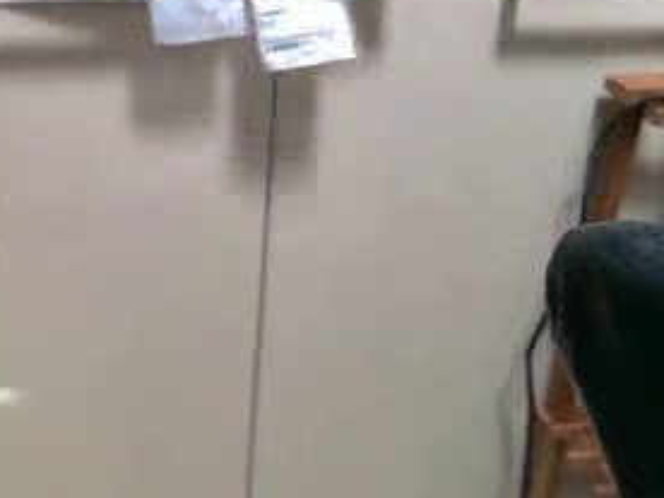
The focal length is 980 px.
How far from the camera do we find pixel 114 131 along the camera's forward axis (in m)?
0.79

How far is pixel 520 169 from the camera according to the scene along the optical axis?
923 mm

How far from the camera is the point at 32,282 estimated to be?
0.84 metres

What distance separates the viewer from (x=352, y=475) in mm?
1062

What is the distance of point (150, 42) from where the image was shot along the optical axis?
0.76 meters

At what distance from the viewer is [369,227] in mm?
910

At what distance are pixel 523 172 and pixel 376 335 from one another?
20.7 centimetres

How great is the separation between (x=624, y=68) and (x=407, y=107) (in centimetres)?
19.7

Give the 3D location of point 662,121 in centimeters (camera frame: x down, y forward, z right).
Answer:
(-10.6, 84.8, 26.7)

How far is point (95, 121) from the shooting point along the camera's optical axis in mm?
784

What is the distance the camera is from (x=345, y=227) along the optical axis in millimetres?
903

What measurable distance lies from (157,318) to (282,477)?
0.24 meters

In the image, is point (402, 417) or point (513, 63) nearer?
point (513, 63)

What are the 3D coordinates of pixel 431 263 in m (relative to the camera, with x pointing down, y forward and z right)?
(0.013, 0.949, 0.090)

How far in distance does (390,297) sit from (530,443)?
0.25 metres

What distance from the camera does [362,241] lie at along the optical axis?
0.92m

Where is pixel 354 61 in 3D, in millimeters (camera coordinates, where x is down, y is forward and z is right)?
(-156, 825, 19)

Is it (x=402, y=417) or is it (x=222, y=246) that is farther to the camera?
(x=402, y=417)

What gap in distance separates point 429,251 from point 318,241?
10.8 centimetres

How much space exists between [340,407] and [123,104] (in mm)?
396

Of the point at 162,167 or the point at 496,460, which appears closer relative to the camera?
the point at 162,167
